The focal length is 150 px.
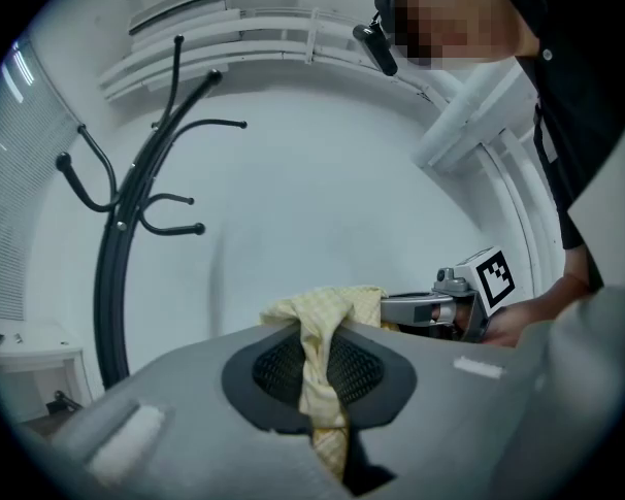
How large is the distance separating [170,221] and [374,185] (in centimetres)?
99.1

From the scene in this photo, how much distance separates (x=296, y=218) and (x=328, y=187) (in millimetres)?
218

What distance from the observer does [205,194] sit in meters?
0.59

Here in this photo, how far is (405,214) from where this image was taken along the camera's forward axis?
703 mm

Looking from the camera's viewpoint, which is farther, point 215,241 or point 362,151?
point 362,151

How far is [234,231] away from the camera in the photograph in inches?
22.63

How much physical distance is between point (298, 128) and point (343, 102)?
54.8 centimetres

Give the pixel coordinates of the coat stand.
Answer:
(120, 239)

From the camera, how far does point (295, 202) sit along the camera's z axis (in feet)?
2.10

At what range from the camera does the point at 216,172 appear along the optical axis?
0.63 m

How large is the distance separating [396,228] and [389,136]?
704 millimetres

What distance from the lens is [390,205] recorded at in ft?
2.30

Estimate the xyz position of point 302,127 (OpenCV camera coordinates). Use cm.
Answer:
(-5.5, -72.5, 76.6)

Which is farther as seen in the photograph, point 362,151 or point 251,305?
point 362,151

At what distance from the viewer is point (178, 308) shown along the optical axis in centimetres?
47.6

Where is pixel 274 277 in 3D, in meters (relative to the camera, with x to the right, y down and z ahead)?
(-0.138, 0.103, 0.558)

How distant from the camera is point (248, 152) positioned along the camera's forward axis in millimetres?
676
